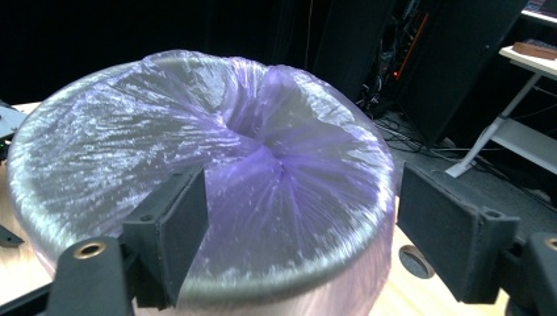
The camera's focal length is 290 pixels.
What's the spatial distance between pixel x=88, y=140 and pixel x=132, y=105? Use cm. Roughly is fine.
4
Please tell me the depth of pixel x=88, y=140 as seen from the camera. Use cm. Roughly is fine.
15
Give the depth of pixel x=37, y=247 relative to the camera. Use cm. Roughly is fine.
11
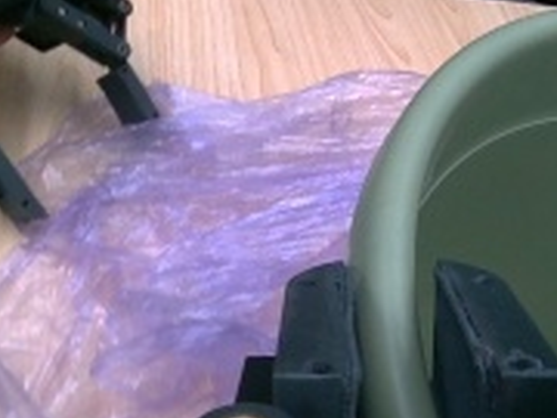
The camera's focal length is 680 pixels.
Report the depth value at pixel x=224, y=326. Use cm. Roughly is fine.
31
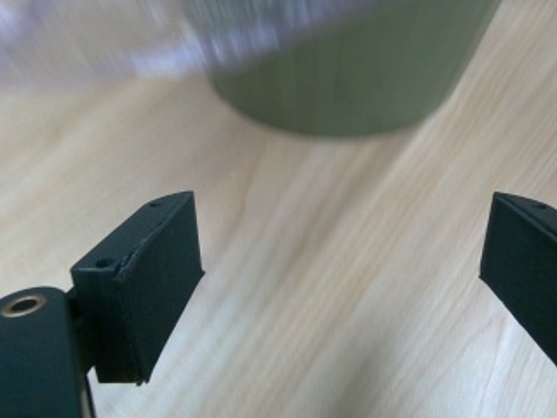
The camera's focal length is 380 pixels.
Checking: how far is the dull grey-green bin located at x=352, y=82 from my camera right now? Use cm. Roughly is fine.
16
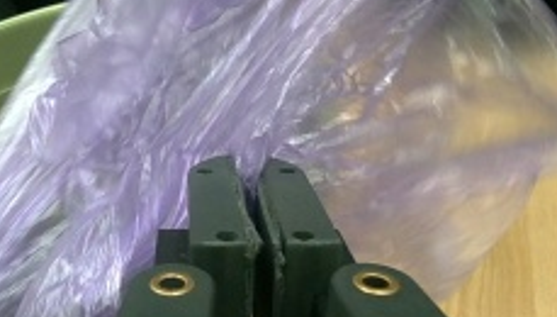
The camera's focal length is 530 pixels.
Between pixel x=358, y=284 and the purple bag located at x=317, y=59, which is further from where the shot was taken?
purple bag located at x=317, y=59
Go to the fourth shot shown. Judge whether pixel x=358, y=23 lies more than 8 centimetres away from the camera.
yes
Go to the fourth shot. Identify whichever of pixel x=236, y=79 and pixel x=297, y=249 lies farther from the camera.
pixel x=236, y=79
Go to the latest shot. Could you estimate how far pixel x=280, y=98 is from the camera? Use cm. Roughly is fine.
14
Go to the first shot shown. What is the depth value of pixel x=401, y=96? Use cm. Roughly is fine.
196
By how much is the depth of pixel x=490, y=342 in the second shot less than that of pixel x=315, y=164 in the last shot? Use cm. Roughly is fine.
6
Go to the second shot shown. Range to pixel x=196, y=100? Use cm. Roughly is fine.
41
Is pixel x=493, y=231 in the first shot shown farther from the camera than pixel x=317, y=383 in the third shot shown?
no
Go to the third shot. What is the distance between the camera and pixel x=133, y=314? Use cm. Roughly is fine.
7
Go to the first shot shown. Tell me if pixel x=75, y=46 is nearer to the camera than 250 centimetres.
yes
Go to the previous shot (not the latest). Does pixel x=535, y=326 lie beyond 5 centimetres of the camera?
yes
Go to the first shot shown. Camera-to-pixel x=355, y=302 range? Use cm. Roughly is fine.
14
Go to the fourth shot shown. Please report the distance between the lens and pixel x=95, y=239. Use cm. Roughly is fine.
12
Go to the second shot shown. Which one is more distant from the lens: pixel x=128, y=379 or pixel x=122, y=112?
pixel x=122, y=112
